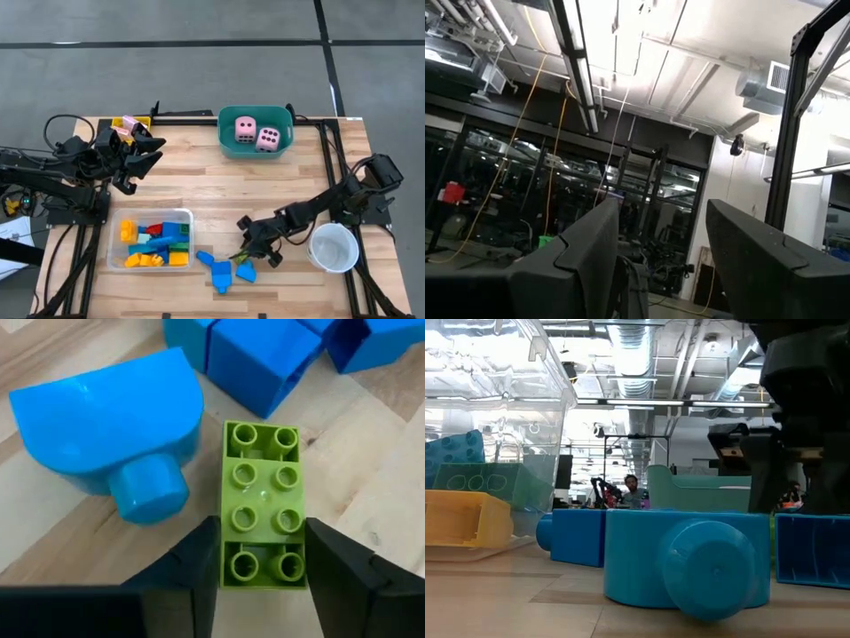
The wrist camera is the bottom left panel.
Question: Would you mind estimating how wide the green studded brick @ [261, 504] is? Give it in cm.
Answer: 3.0 cm.

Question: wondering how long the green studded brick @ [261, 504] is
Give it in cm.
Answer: 6.0 cm.

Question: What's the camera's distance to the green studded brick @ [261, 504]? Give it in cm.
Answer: 10.3 cm.

